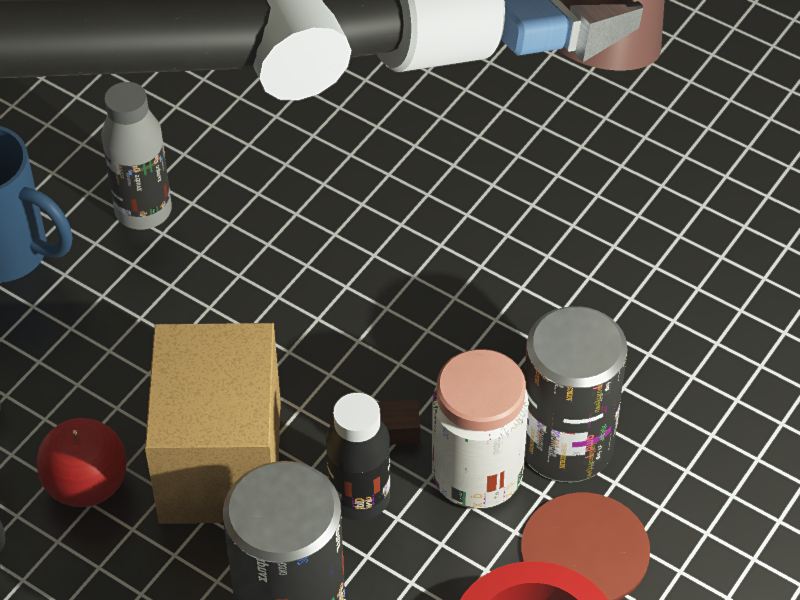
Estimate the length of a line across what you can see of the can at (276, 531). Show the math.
True size ≈ 7.3 cm
Edge pixels: (225, 534), (341, 528)
Size in pixels = sqrt((341 - 225)^2 + (534 - 528)^2) = 116 px
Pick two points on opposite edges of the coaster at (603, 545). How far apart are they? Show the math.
True size ≈ 8.5 cm
Edge pixels: (533, 514), (647, 565)
Size in pixels = sqrt((647 - 533)^2 + (565 - 514)^2) = 125 px
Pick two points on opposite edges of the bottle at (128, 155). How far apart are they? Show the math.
True size ≈ 4.3 cm
Edge pixels: (105, 160), (163, 150)
Size in pixels = sqrt((163 - 105)^2 + (160 - 150)^2) = 59 px
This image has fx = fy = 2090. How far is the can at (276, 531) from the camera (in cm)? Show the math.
Distance = focal length * true size / size in pixels = 2090 * 7.3 / 116 = 131.5 cm
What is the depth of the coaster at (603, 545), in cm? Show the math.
Distance = focal length * true size / size in pixels = 2090 * 8.5 / 125 = 142.1 cm
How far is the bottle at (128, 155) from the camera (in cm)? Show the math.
Distance = focal length * true size / size in pixels = 2090 * 4.3 / 59 = 152.3 cm
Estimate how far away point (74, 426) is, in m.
1.415
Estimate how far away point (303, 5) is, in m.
1.285
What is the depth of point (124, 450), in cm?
142.9
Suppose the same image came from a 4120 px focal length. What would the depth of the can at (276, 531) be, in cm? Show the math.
Distance = focal length * true size / size in pixels = 4120 * 7.3 / 116 = 259.3 cm
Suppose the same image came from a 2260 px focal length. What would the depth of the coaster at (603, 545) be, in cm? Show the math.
Distance = focal length * true size / size in pixels = 2260 * 8.5 / 125 = 153.7 cm
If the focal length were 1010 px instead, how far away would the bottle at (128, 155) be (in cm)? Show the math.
Distance = focal length * true size / size in pixels = 1010 * 4.3 / 59 = 73.6 cm
